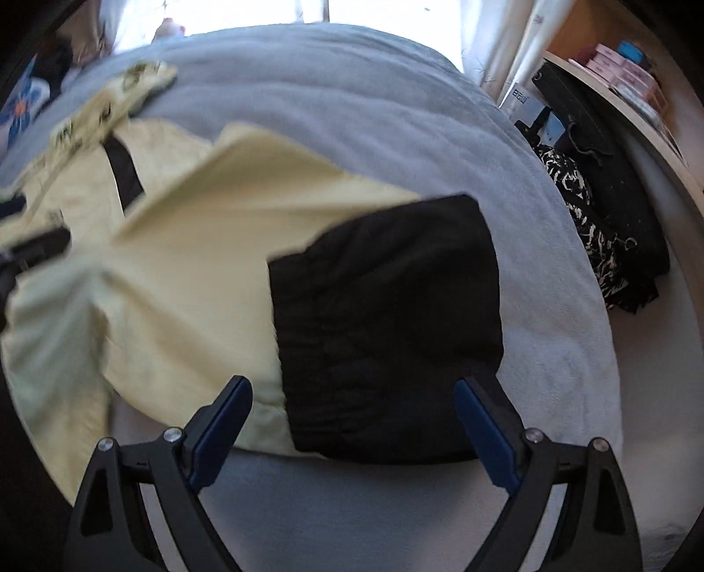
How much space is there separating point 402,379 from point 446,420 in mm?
31

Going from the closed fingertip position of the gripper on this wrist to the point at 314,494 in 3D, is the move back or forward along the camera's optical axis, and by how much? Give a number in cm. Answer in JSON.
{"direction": "back", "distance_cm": 1.9}

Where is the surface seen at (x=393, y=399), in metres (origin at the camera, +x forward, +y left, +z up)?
(0.125, -0.020, -0.048)

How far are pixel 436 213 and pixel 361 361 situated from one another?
9.8 centimetres

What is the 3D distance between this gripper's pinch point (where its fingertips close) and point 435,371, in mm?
42

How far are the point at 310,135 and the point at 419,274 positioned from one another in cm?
19.0

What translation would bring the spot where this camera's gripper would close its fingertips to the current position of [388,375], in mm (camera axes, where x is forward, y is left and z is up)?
(1, -17, 0)

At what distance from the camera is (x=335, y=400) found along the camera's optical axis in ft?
0.401

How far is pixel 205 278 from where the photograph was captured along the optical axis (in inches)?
5.65

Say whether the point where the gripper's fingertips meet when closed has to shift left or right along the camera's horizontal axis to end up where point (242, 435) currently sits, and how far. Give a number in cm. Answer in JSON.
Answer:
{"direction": "left", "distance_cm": 5.6}

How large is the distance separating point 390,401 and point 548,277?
0.207 metres

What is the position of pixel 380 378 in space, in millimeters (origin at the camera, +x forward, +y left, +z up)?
(128, -14, -38)

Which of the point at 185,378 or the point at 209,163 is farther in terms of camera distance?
the point at 209,163

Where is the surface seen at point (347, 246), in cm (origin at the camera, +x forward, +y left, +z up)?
(14.5, 0.3, 3.0)

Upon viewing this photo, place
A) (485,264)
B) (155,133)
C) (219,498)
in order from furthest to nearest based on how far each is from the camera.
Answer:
1. (155,133)
2. (485,264)
3. (219,498)

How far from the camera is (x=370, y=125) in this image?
0.845 ft

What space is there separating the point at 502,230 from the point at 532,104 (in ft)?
2.980

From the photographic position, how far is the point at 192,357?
12.4 centimetres

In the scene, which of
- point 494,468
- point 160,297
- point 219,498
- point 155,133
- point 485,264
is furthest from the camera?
point 155,133

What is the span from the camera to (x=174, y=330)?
0.125 meters

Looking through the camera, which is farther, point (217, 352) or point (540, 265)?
point (540, 265)

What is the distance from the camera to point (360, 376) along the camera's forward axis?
0.127m

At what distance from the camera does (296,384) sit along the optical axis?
12.5cm

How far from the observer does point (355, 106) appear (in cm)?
27.3

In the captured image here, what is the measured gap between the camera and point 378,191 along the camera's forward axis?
0.635 feet

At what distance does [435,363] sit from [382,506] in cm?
8.4

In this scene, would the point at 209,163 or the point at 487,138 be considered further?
the point at 487,138
